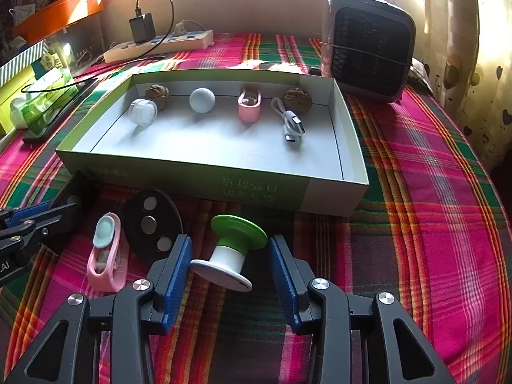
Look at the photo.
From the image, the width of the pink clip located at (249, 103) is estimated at 0.02 m.
